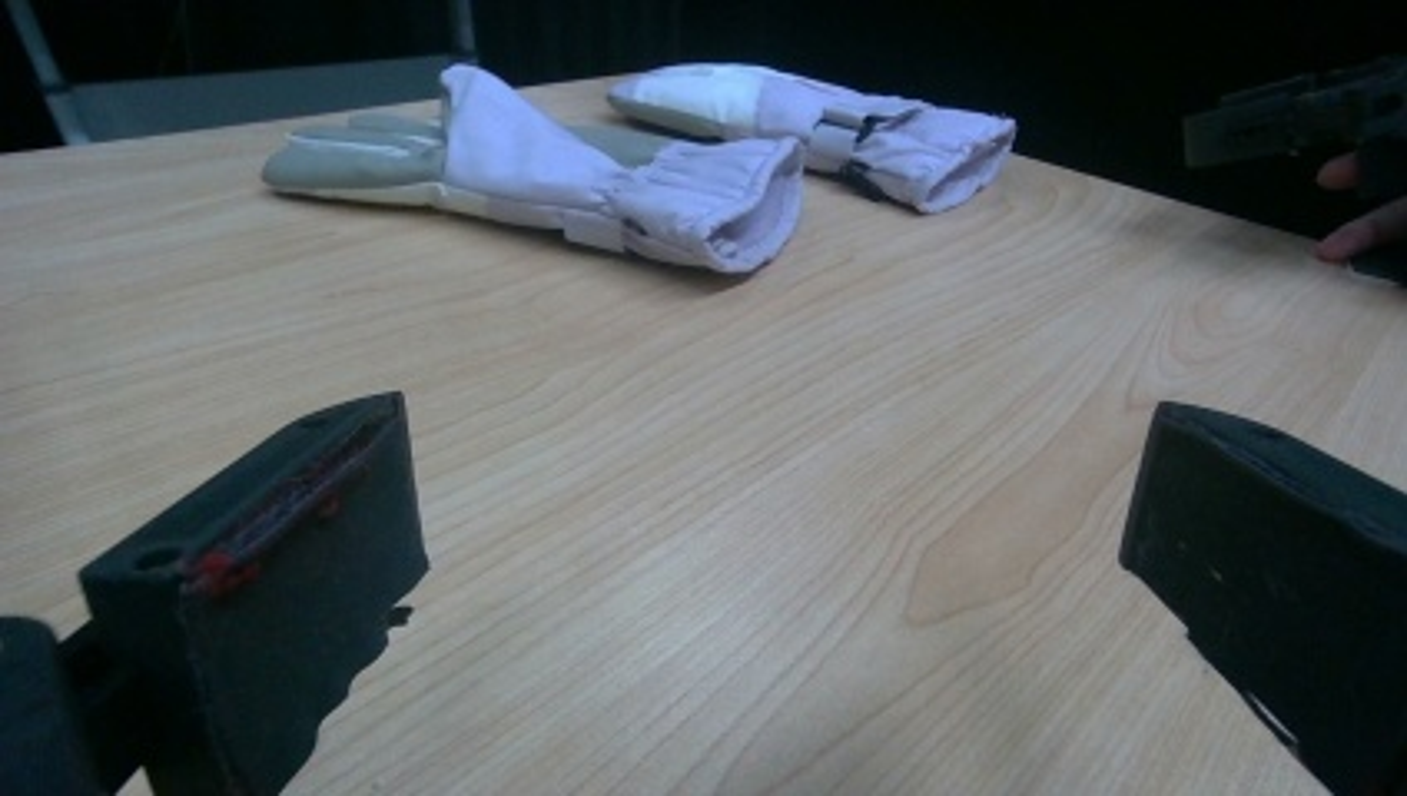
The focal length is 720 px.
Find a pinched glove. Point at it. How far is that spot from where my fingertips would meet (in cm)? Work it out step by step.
Where the fingertips would meet: pixel (765, 446), depth ≈ 11.4 cm
Pinched glove: pixel (920, 154), depth ≈ 36.4 cm
Ahead = object depth - fingertip depth = 36.4 - 11.4 = 25.0 cm
Right of the fingertips ≈ 10.0 cm
Down from the fingertips ≈ -13.1 cm
Total distance = √(ahead² + right² + down²) = √(25.0² + 10.0² + (-13.1)²) = 29.9 cm
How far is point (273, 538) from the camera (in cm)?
6.3
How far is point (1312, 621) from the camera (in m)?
0.064
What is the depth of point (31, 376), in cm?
21.5
